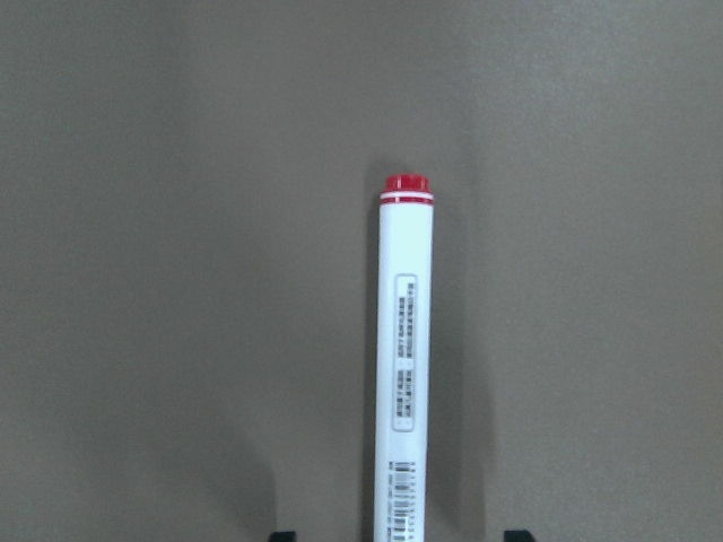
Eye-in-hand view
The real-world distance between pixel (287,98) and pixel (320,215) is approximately 4 centimeters.
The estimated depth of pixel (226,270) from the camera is 16 centimeters.
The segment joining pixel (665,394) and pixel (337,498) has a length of 11 centimeters.
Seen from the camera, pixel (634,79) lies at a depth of 16 centimeters.
